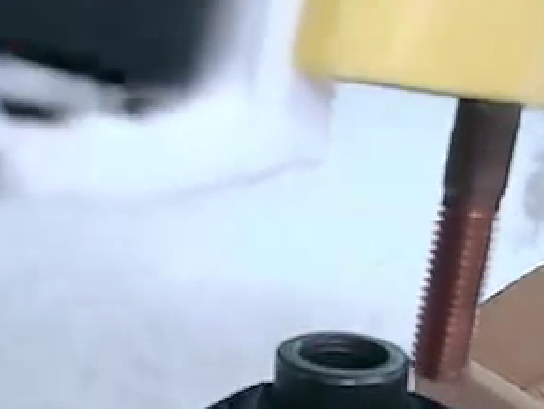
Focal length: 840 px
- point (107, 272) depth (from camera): 0.292 meters
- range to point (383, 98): 0.457 meters
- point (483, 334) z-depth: 0.203 meters
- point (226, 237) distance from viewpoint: 0.316 meters
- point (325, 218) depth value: 0.332 meters
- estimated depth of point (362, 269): 0.298 meters
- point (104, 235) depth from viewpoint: 0.315 meters
